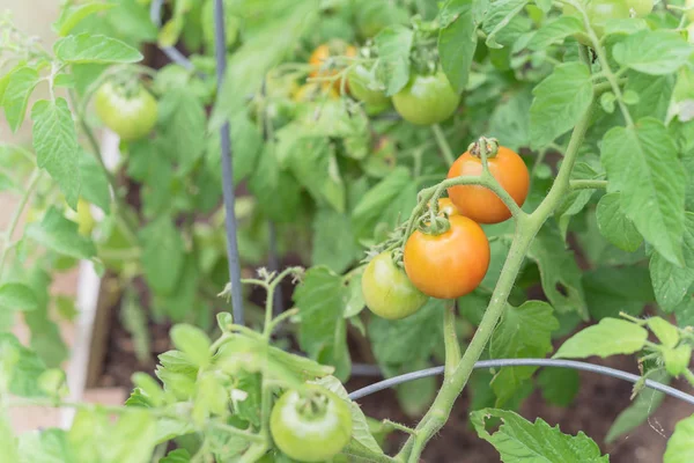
<question>Test: the green tomato @ x=427, y=100 width greater than 0.02 m? Answer yes or no.</question>
<answer>yes</answer>
<question>Tell me if the unripe green tomato @ x=390, y=289 is wider than 0.029 m. Answer yes or no.</question>
<answer>yes</answer>
<question>How long does the green leaf @ x=648, y=183 measure from end to end?</question>
<answer>0.077 m</answer>
<question>is the green leaf @ x=648, y=183 thinner than 0.03 m across
Answer yes or no.</question>
<answer>no</answer>
<question>Grasp planning: width of the ripe orange tomato @ x=448, y=259?</question>
<answer>0.052 m</answer>
<question>Along its longest axis, how long is the cluster of tomatoes @ x=448, y=243?</question>
<answer>0.129 m</answer>
<question>What's nearer the camera in this picture, the green tomato @ x=427, y=100 or the cluster of tomatoes @ x=448, y=243?</question>
<answer>the cluster of tomatoes</answer>
